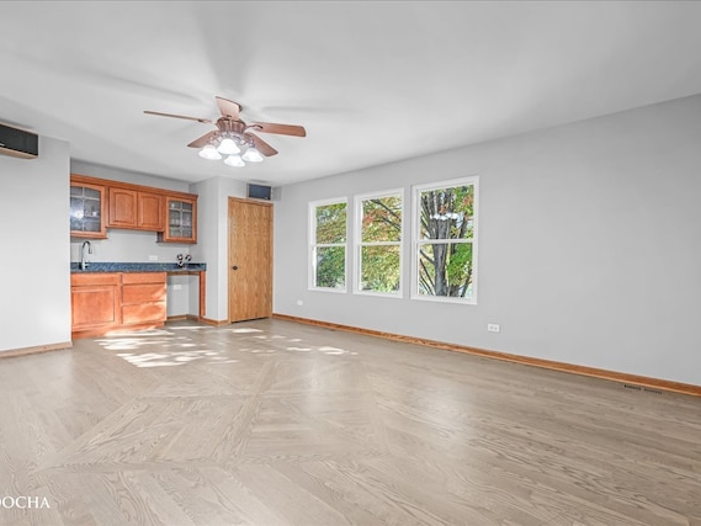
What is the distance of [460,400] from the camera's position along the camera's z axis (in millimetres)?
2939

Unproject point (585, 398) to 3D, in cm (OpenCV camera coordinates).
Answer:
(200, 115, 298)

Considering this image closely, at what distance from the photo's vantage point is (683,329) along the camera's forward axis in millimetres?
3137

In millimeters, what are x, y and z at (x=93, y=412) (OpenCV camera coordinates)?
(-1904, 1105, 2700)

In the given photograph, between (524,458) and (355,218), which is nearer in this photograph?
(524,458)

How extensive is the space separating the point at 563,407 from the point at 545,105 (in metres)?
2.72

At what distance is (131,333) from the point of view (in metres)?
5.57

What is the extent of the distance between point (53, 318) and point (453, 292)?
5.06 meters

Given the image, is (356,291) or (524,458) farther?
(356,291)

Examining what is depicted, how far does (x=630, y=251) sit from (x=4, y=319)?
6.72m

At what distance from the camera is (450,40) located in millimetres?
2436

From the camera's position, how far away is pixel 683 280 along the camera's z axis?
3149 mm

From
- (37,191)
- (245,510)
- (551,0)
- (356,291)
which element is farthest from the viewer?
(356,291)

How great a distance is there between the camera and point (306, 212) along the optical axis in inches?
260

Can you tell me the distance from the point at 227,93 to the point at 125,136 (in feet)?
6.42

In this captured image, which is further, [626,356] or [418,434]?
[626,356]

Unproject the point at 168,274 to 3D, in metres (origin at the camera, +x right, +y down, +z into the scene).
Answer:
(-3.25, 0.20, 6.47)

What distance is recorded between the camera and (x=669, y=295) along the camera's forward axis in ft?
10.5

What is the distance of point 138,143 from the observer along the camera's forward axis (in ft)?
15.1

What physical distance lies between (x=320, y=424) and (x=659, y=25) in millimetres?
3452

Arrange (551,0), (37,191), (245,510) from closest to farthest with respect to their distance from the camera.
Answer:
1. (245,510)
2. (551,0)
3. (37,191)

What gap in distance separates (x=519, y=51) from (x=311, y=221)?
178 inches

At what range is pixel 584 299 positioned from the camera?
366 centimetres
